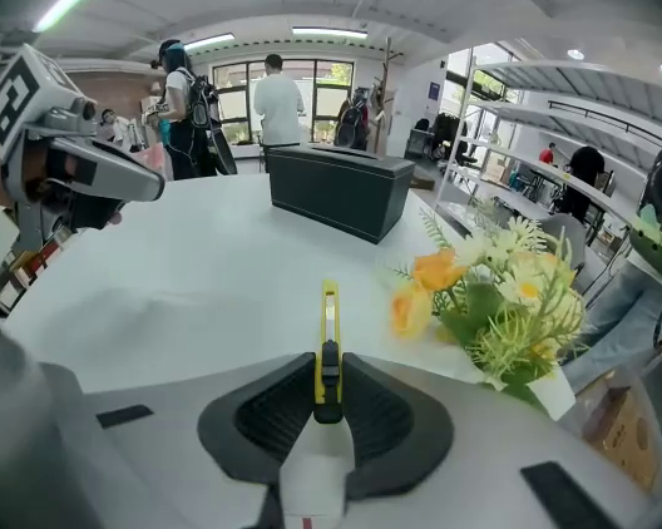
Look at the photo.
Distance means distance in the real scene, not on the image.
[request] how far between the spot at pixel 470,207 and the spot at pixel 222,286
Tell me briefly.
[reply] It's about 3.001 metres.
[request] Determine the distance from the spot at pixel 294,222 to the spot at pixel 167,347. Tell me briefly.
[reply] The distance is about 0.220 metres.
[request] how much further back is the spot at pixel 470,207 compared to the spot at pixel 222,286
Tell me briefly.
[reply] It's 2.041 metres farther away.
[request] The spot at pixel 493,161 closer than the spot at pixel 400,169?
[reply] no
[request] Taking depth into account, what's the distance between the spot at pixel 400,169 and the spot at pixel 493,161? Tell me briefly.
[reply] Roughly 7.148 metres in a straight line.
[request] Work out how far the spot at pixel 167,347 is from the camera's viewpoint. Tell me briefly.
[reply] It's roughly 0.120 metres from the lens.
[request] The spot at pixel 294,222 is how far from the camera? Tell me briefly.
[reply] Roughly 0.277 metres from the viewpoint.
